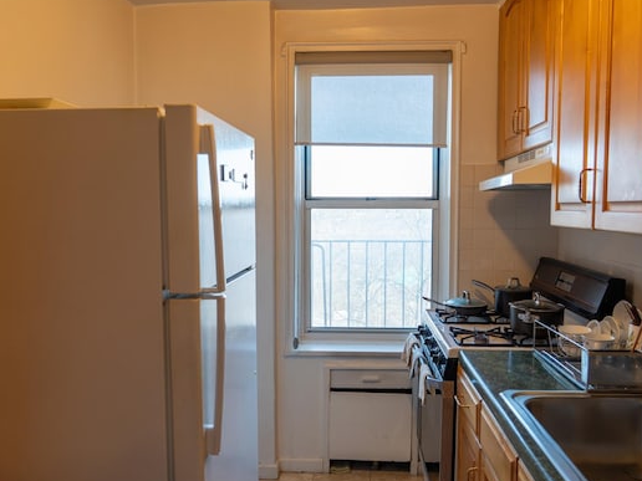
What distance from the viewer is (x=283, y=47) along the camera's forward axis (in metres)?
2.64

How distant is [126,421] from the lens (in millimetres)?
1335

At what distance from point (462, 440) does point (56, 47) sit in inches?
86.3

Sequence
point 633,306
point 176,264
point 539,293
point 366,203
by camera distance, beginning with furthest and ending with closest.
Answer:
point 366,203, point 539,293, point 633,306, point 176,264

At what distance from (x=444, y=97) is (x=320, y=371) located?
5.39 feet

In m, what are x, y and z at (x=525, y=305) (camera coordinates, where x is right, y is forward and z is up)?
(0.87, 2.07, -0.28)

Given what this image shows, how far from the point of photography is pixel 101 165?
130 centimetres

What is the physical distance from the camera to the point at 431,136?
8.75 feet

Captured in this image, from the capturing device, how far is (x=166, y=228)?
130 cm

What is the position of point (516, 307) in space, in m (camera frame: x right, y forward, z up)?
(0.83, 2.05, -0.28)

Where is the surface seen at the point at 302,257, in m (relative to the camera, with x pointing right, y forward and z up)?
(-0.10, 2.83, -0.10)

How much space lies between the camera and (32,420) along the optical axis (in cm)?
136

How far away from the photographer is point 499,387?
1.48m

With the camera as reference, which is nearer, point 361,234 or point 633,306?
point 633,306

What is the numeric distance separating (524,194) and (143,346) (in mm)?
2072

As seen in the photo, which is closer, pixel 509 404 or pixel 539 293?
pixel 509 404

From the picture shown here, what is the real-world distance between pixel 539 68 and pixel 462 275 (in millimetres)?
1106

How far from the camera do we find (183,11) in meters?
2.60

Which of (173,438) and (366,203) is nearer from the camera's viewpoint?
(173,438)

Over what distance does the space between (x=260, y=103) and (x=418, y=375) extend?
5.17 ft

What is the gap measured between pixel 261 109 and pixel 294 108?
186 mm

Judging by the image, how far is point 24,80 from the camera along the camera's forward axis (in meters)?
1.83

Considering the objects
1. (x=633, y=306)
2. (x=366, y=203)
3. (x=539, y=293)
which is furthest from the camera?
(x=366, y=203)
